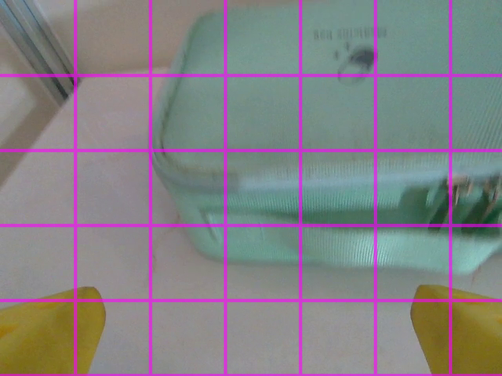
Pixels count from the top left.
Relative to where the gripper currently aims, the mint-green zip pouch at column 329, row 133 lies 1.5 inches to the right and 1.2 inches up.
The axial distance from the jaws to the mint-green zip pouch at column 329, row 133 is 3.2 inches.
